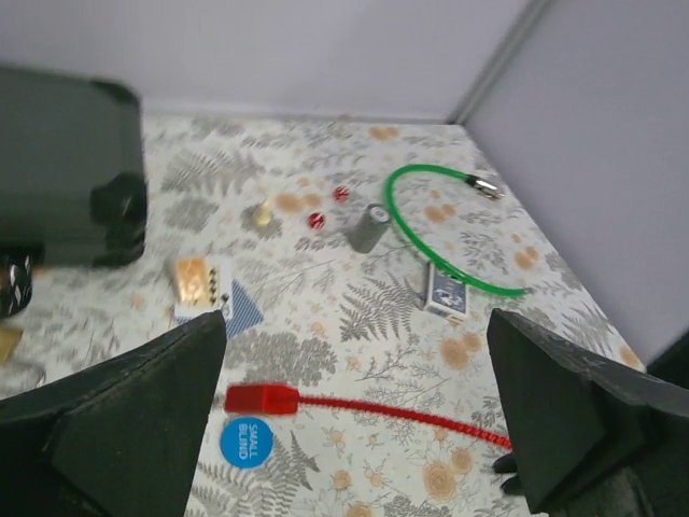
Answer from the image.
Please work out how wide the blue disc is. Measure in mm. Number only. 49
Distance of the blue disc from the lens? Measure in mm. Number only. 450
